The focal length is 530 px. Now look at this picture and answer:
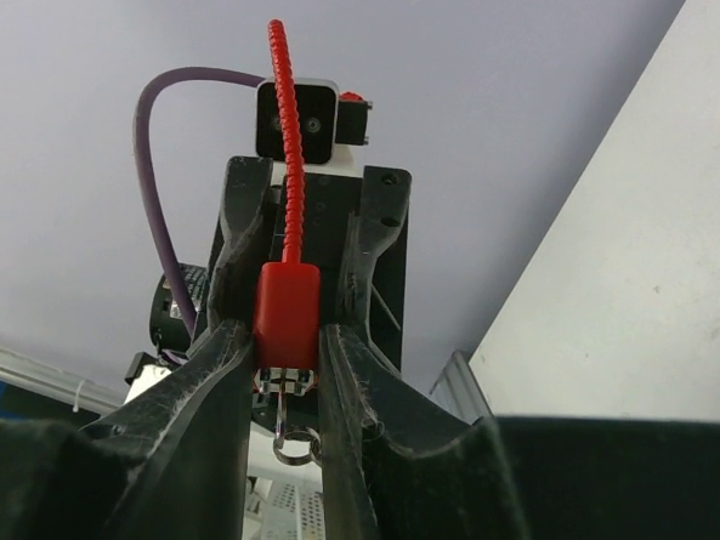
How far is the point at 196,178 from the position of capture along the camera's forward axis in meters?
0.705

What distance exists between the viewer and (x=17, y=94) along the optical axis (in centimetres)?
64.1

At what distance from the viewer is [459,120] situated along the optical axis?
2.334ft

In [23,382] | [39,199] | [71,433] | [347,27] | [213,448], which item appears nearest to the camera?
[71,433]

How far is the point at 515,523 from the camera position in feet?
0.105

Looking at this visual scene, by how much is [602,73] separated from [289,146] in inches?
26.34

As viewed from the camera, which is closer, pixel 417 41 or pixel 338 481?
pixel 338 481

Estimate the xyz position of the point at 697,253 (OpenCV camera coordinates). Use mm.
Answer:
(294, -15, 498)

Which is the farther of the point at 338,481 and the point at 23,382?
the point at 23,382

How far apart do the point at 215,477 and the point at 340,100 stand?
22.7cm

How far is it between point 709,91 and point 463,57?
263mm

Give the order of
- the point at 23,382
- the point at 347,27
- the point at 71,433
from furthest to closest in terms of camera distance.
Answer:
the point at 23,382, the point at 347,27, the point at 71,433

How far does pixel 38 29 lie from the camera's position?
2.016 feet

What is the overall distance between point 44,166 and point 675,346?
762 mm

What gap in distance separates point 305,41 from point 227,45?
98mm

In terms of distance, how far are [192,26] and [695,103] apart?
0.565 m

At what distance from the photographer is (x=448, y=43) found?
67.3 centimetres

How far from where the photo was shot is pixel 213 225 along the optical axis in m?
0.729

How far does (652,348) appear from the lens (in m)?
0.503

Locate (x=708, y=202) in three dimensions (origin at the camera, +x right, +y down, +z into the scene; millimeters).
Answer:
(309, -61, 508)

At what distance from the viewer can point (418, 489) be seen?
0.050 m

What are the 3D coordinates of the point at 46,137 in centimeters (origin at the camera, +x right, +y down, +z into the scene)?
(-42.5, -18.0, 66.7)
